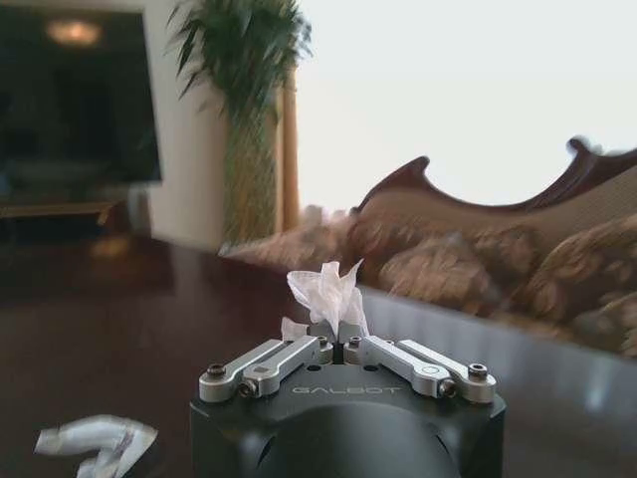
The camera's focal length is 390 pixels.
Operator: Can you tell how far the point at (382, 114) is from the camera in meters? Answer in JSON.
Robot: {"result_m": 2.27}
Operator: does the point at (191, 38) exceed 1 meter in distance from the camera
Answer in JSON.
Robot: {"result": true}
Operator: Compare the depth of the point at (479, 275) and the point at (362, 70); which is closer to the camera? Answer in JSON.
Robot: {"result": "point at (479, 275)"}
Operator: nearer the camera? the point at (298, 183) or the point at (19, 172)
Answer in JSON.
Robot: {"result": "point at (19, 172)"}
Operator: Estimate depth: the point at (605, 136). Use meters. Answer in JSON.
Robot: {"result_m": 1.28}
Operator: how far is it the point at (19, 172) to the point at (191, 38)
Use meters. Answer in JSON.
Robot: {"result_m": 1.16}
